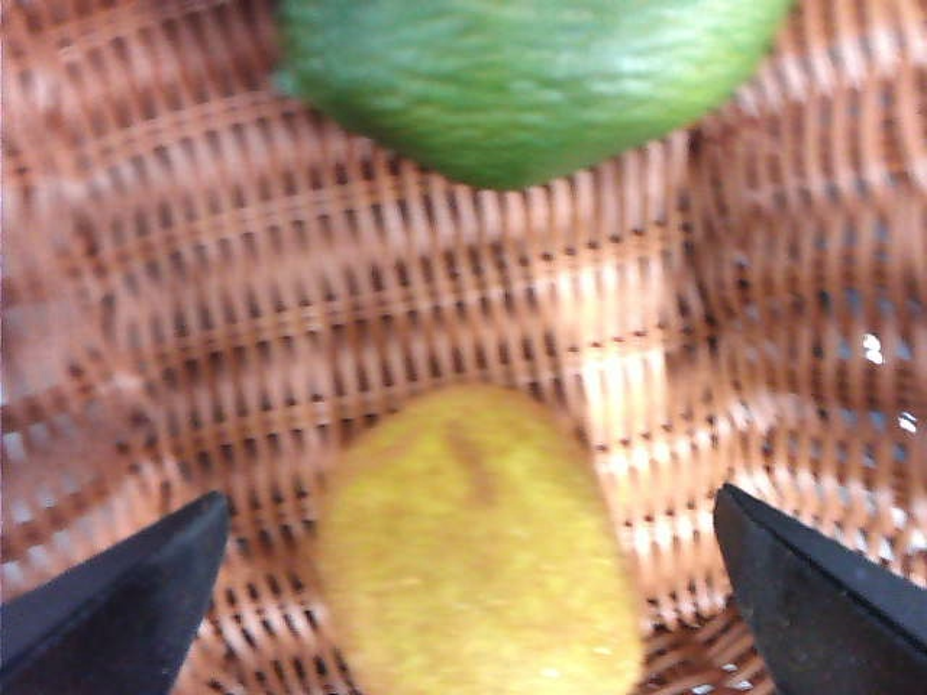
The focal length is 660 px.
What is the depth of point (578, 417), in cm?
15.4
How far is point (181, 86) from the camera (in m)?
0.14
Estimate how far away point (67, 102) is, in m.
0.13
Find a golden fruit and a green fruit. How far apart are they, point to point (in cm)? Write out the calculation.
Golden fruit: at (478, 549), depth ≈ 10.6 cm
Green fruit: at (522, 71), depth ≈ 9.4 cm
Difference across the image ≈ 7.2 cm
Depth difference = 10.6 - 9.4 = 1.2 cm
Distance = √(difference across the image² + depth difference²) = √(7.2² + 1.2²) = 7.3 cm
